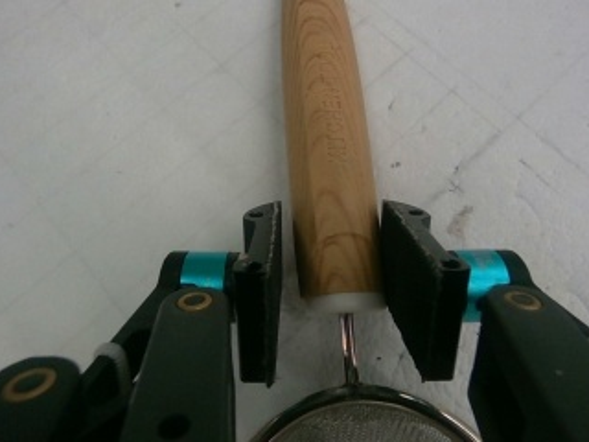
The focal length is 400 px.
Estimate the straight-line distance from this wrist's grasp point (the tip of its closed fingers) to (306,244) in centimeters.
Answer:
2.1

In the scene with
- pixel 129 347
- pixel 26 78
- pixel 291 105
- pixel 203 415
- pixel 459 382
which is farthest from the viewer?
pixel 26 78

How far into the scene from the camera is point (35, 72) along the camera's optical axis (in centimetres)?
13.3

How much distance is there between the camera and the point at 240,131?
12.5cm

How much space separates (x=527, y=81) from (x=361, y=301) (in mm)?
98

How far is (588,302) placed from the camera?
11.1 cm

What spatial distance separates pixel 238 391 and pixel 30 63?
0.127 metres

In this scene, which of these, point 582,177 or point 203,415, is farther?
point 582,177

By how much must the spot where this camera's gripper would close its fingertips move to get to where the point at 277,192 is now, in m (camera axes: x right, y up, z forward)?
(-0.013, 0.015, 0.007)

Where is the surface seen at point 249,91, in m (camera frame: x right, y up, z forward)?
(-0.015, 0.042, 0.129)

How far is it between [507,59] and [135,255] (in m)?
0.134

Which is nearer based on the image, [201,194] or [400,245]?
[400,245]

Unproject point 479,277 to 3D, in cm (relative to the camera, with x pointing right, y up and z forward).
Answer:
(3.5, -1.1, 7.5)

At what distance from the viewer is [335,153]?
3.77 inches

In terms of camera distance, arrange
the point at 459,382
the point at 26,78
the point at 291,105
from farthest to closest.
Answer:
1. the point at 26,78
2. the point at 291,105
3. the point at 459,382

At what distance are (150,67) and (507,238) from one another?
0.408 ft

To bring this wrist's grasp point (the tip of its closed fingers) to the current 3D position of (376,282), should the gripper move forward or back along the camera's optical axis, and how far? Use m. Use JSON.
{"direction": "back", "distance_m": 0.023}

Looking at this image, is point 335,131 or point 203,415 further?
point 335,131

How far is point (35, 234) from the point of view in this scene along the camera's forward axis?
0.116m

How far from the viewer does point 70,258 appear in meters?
0.114

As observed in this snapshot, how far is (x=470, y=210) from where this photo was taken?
118 mm

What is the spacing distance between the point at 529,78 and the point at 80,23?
154 mm

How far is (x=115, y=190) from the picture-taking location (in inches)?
4.72

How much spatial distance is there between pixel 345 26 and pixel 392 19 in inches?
1.44

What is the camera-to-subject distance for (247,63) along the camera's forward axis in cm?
13.2

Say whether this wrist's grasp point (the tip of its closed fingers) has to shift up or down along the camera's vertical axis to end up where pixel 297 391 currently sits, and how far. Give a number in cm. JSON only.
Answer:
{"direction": "down", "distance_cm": 3.8}

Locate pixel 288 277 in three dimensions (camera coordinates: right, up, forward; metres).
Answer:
(-0.002, -0.014, 0.098)
